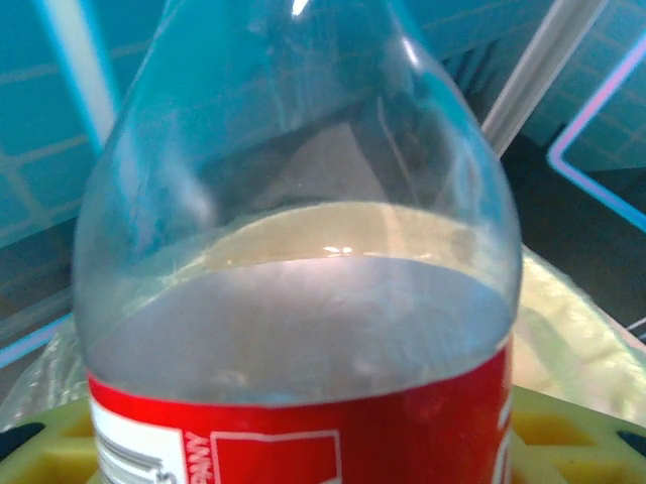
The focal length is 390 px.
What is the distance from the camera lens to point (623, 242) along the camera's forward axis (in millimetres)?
531

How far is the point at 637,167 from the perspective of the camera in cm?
47.9

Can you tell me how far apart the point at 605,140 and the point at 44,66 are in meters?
0.578

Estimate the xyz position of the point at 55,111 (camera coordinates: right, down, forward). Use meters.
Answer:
(-0.111, -0.054, 0.161)

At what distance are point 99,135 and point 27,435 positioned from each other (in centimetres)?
15.6

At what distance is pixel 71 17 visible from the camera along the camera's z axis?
0.467 feet

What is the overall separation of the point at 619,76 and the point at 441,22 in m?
0.283

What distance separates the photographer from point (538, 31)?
0.448 metres

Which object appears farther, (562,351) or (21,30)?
(562,351)

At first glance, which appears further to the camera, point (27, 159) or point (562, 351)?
point (562, 351)

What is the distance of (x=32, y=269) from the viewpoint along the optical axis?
210mm

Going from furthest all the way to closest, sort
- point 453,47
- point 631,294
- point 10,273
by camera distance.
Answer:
point 631,294
point 453,47
point 10,273

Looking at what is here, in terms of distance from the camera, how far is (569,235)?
1.915ft

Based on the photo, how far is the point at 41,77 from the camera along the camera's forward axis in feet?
0.489

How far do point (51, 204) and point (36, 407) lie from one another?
95 mm

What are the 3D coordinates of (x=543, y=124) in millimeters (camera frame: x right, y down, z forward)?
(303, -161, 535)

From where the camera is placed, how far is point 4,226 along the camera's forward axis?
181 mm
